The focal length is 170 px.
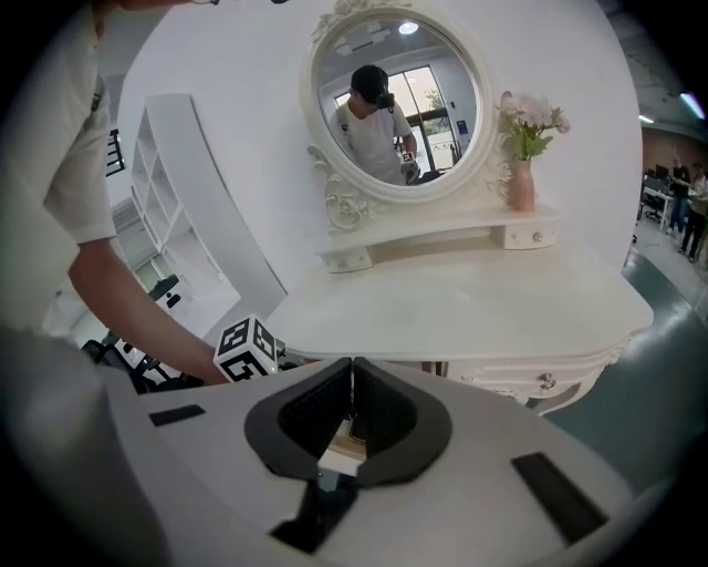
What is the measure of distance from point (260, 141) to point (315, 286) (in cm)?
61.0

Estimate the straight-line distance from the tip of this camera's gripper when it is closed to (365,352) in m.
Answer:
0.217

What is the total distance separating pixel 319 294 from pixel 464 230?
504 millimetres

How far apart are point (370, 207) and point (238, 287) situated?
2.306 feet

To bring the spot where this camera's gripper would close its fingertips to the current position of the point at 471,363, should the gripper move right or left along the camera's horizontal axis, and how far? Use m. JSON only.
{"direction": "right", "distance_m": 0.212}

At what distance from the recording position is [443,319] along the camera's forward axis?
0.295 meters

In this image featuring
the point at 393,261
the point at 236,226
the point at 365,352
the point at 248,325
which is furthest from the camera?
the point at 236,226

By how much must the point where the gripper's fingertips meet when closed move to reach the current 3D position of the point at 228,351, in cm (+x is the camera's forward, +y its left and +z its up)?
(7.1, 15.6, -3.9)

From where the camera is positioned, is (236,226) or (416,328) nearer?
(416,328)

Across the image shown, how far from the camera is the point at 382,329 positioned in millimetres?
332

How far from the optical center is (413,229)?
44.0 centimetres

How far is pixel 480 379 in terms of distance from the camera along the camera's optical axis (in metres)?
0.257

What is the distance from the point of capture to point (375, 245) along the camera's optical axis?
0.504 metres

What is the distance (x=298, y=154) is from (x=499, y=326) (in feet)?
2.421

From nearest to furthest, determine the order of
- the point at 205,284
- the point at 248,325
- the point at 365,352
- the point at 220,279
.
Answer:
the point at 248,325, the point at 365,352, the point at 205,284, the point at 220,279

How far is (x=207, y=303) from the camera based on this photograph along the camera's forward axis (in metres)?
0.886

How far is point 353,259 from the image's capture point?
0.521 m

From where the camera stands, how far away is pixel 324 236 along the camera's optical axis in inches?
26.50

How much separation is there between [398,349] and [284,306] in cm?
39.6

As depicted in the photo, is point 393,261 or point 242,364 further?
point 393,261

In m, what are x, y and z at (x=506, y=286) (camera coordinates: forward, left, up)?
(0.286, -0.324, -0.012)

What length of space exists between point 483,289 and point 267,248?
92.7 centimetres

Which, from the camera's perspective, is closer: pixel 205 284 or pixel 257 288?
pixel 257 288

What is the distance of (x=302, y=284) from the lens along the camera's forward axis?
614mm

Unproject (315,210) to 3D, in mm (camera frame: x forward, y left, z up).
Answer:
(614, 149, 270)

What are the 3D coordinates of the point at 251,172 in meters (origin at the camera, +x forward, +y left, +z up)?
(0.582, 0.442, 0.467)

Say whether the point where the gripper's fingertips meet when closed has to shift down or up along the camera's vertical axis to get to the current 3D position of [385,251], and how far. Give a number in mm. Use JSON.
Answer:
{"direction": "up", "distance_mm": 148}
